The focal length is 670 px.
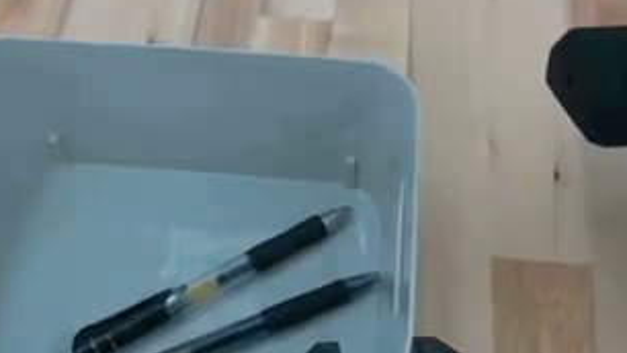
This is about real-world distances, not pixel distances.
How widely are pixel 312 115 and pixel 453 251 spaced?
0.09 m

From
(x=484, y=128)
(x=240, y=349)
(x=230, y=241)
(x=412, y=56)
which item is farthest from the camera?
(x=412, y=56)

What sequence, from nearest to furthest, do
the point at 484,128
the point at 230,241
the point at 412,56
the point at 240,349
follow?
the point at 240,349
the point at 230,241
the point at 484,128
the point at 412,56

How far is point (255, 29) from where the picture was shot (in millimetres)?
397

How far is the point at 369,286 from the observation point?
29.8 centimetres

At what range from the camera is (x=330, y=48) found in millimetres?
388

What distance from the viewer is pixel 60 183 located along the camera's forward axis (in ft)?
1.09

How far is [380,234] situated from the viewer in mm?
314

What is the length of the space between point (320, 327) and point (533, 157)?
14.5 cm

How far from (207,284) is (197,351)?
1.27 inches

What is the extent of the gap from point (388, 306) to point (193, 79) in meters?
0.13

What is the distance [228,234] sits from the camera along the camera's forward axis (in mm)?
315

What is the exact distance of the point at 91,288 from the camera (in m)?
0.30

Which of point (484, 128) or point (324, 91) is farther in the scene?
point (484, 128)

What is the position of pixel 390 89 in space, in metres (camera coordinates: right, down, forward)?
(0.031, -0.034, 0.273)

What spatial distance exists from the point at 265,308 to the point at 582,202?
0.17 metres

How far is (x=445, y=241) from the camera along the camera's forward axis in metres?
0.32

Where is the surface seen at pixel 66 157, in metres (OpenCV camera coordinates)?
(-0.123, -0.009, 0.332)

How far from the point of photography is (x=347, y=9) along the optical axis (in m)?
0.41

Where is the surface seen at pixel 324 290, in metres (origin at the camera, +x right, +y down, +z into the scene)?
(0.005, 0.050, 0.290)

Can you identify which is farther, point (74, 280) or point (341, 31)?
point (341, 31)

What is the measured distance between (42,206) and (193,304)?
0.311ft
